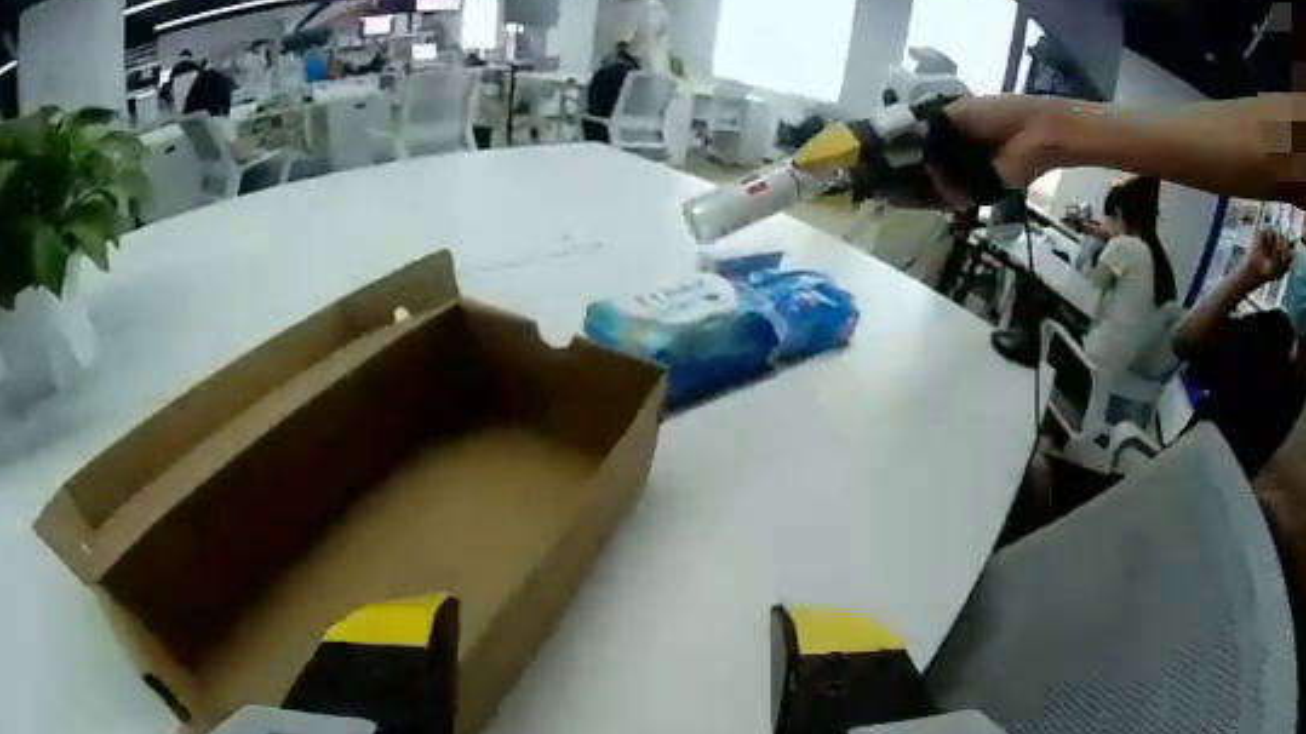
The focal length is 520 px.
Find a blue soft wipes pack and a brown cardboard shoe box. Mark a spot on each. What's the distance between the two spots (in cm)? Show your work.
Blue soft wipes pack: at (720, 330), depth ≈ 40.3 cm
Brown cardboard shoe box: at (403, 446), depth ≈ 32.6 cm
Offset in the image plane ≈ 24.4 cm
Depth offset = 40.3 − 32.6 = 7.7 cm
Distance = √(offset in the image plane² + depth offset²) = √(24.4² + 7.7²) = 25.6 cm
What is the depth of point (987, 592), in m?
0.271
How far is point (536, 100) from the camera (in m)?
3.905
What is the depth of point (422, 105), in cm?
225.7
